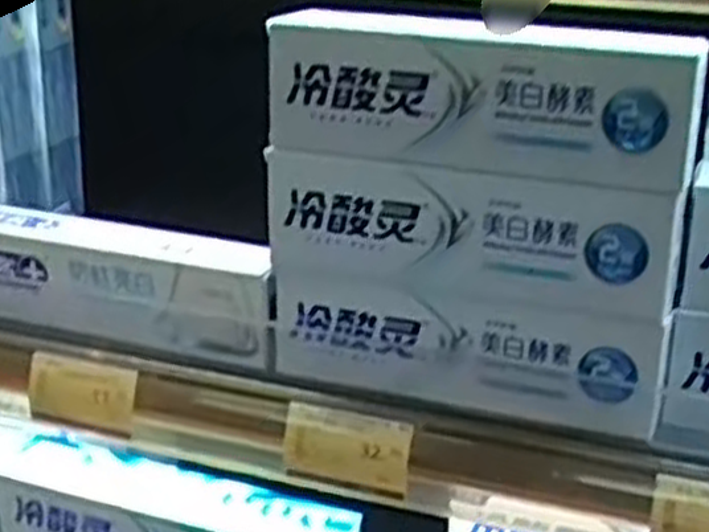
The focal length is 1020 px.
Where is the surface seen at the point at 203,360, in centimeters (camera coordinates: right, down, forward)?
(-8.0, 5.0, 54.9)

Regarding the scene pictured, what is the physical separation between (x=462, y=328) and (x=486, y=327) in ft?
0.04

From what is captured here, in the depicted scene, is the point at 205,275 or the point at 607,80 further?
the point at 205,275

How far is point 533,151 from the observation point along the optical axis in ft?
1.43

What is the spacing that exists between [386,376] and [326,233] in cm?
7.7

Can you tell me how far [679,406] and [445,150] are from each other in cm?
16.2

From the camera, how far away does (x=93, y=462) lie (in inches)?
25.61

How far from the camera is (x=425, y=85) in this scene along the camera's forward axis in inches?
17.66

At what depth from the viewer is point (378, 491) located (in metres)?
0.51

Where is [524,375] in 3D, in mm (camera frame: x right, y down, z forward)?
(80, 52, 481)

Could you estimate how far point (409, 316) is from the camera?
493 mm

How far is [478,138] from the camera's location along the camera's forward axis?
17.54 inches

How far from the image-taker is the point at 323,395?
1.715 ft

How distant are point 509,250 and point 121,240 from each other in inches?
8.81

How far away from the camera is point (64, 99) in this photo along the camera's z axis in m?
0.66

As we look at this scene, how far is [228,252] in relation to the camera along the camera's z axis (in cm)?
54.4

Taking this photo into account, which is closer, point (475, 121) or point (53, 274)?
point (475, 121)

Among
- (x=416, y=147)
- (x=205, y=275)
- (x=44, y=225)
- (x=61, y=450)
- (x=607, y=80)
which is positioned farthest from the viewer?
(x=61, y=450)

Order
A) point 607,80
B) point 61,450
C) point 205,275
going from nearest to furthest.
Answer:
point 607,80 → point 205,275 → point 61,450

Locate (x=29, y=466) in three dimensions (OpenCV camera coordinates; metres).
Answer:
(-0.202, 0.125, 0.656)

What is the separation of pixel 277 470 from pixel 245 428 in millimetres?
28

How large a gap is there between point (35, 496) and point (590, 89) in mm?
422

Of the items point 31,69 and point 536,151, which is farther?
point 31,69
